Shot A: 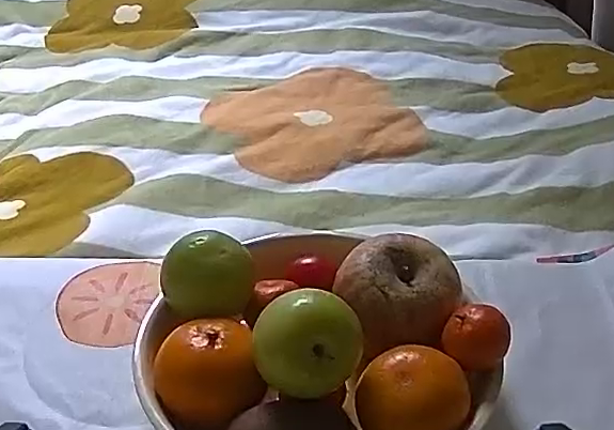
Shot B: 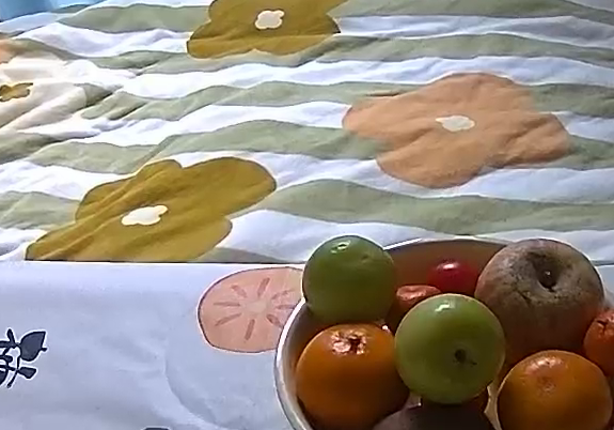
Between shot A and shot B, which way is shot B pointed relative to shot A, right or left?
Left
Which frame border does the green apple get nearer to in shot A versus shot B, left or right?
Left
